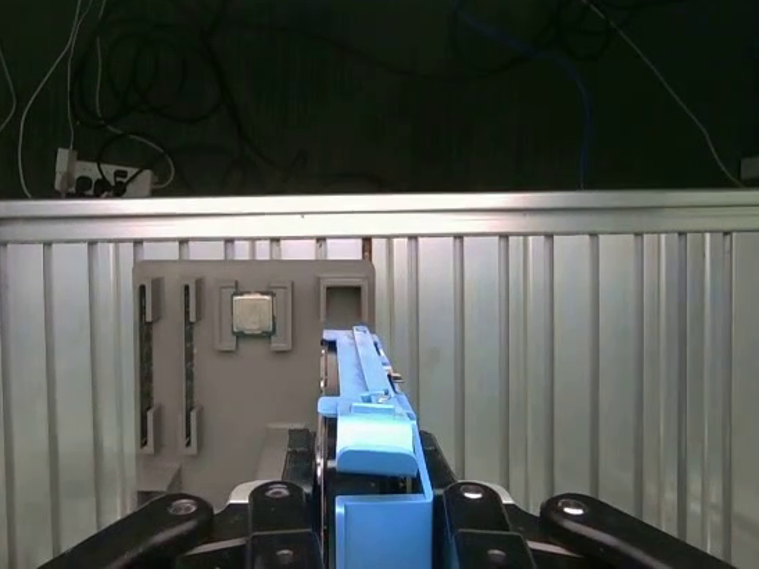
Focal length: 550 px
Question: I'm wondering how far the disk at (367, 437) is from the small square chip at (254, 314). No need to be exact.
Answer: 34 centimetres

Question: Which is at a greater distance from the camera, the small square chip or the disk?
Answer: the small square chip

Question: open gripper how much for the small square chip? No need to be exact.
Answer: 3 centimetres

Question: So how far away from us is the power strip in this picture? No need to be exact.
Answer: 127 centimetres

